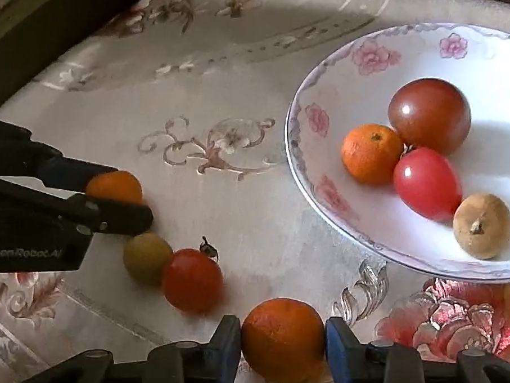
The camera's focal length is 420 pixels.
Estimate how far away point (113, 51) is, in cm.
35.7
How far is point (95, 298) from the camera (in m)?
0.213
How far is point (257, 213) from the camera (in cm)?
22.6
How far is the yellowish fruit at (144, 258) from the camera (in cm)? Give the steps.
Physical size ≈ 2.7 cm
Endpoints: (135, 282), (155, 233)
Size in the image = √((155 − 135)² + (282 − 233)²) = 53 px
Distance from the camera = focal length × physical size ÷ size in the image = 420 × 2.7 ÷ 53 = 21.4 cm
